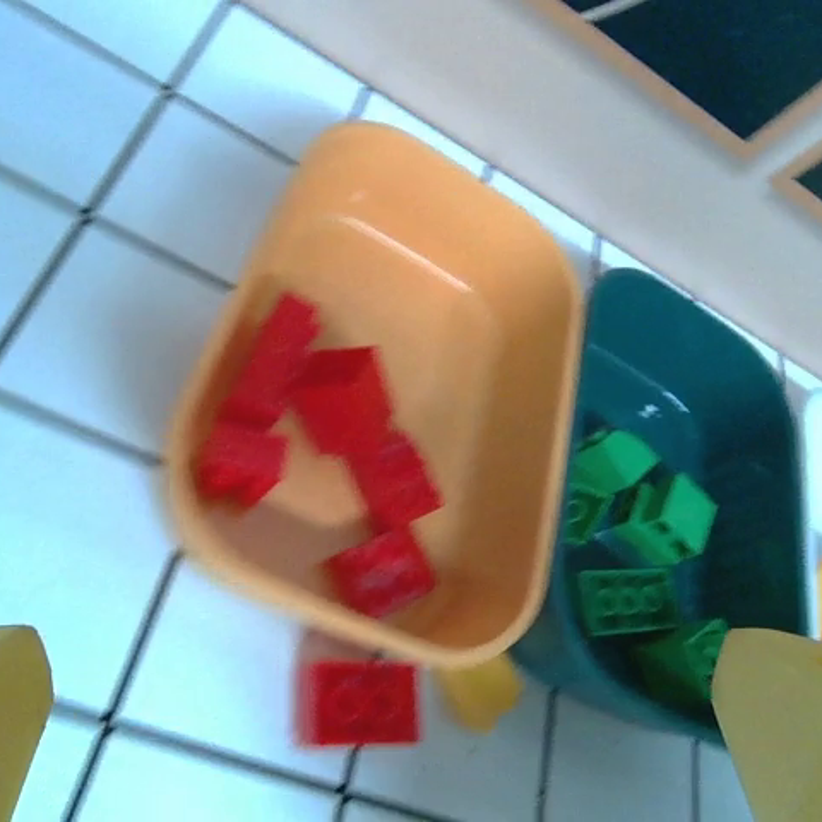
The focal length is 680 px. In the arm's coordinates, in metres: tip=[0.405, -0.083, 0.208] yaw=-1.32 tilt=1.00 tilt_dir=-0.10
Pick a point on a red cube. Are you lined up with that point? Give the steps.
Red cube: at (338, 394)
Where the gripper would land if lowered straight down: (126, 711)
Offset right in the image ≈ 0.060 m
Offset up in the image ≈ 0.124 m
Image right, in the arm's axes = (cos(yaw), sin(yaw)) = (cos(-1.32), sin(-1.32)) = (0.248, -0.969)
Image up, in the arm's axes = (-sin(yaw), cos(yaw)) = (0.969, 0.248)
Move = offset right * image right + offset up * image up = 0.060 * (0.248, -0.969) + 0.124 * (0.969, 0.248) = (0.135, -0.027) m
Target = tip + move = (0.405, -0.083) + (0.135, -0.027) = (0.540, -0.110) m
Length of the move = sqrt(0.135^2 + (-0.027)^2) = 0.138 m
Lined up (within 0.02 m)? 0.138 >= 0.02, so no
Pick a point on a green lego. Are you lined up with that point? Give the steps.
Green lego: at (620, 600)
Where the gripper would land if lowered straight down: (126, 711)
Offset right in the image ≈ 0.232 m
Offset up in the image ≈ 0.056 m
Image right, in the arm's axes = (cos(yaw), sin(yaw)) = (cos(-1.32), sin(-1.32)) = (0.248, -0.969)
Image up, in the arm's axes = (-sin(yaw), cos(yaw)) = (0.969, 0.248)
Move = offset right * image right + offset up * image up = 0.232 * (0.248, -0.969) + 0.056 * (0.969, 0.248) = (0.112, -0.211) m
Target = tip + move = (0.405, -0.083) + (0.112, -0.211) = (0.517, -0.294) m
Length of the move = sqrt(0.112^2 + (-0.211)^2) = 0.239 m
Lined up (within 0.02 m)? 0.239 >= 0.02, so no
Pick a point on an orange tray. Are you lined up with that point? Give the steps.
Orange tray: at (422, 266)
Where the gripper would land if lowered straight down: (126, 711)
Offset right in the image ≈ 0.128 m
Offset up in the image ≈ 0.242 m
Image right, in the arm's axes = (cos(yaw), sin(yaw)) = (cos(-1.32), sin(-1.32)) = (0.248, -0.969)
Image up, in the arm's axes = (-sin(yaw), cos(yaw)) = (0.969, 0.248)
Move = offset right * image right + offset up * image up = 0.128 * (0.248, -0.969) + 0.242 * (0.969, 0.248) = (0.266, -0.064) m
Target = tip + move = (0.405, -0.083) + (0.266, -0.064) = (0.671, -0.147) m
Length of the move = sqrt(0.266^2 + (-0.064)^2) = 0.274 m
Lined up (within 0.02 m)? 0.274 >= 0.02, so no
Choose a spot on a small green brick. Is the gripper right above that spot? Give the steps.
Small green brick: at (612, 461)
Where the gripper would land if lowered straight down: (126, 711)
Offset right in the image ≈ 0.231 m
Offset up in the image ≈ 0.130 m
Image right, in the arm's axes = (cos(yaw), sin(yaw)) = (cos(-1.32), sin(-1.32)) = (0.248, -0.969)
Image up, in the arm's axes = (-sin(yaw), cos(yaw)) = (0.969, 0.248)
Move = offset right * image right + offset up * image up = 0.231 * (0.248, -0.969) + 0.130 * (0.969, 0.248) = (0.183, -0.192) m
Target = tip + move = (0.405, -0.083) + (0.183, -0.192) = (0.588, -0.275) m
Length of the move = sqrt(0.183^2 + (-0.192)^2) = 0.265 m
Lined up (within 0.02 m)? 0.265 >= 0.02, so no
